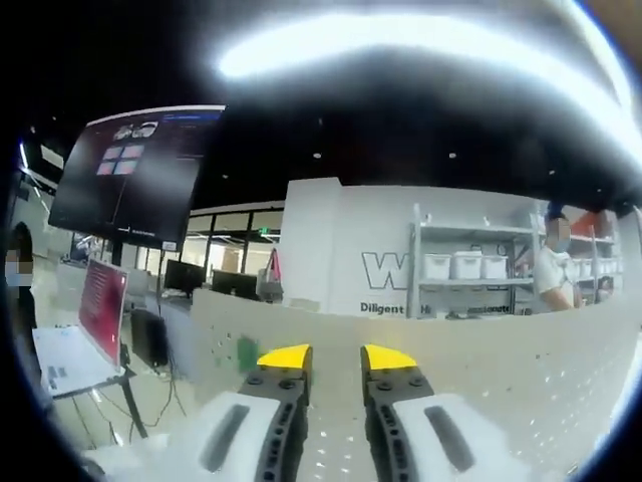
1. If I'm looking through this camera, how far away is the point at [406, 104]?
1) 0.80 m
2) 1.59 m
2)
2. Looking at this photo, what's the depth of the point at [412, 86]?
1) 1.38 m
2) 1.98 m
1)
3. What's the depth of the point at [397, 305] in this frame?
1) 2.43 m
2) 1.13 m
1)
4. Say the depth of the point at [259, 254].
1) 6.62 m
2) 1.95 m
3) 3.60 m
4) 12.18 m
3)
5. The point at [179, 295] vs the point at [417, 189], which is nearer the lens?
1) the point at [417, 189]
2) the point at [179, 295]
2)
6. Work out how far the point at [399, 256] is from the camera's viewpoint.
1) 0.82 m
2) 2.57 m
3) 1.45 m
2)
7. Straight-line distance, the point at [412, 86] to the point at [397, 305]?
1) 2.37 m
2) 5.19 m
1)
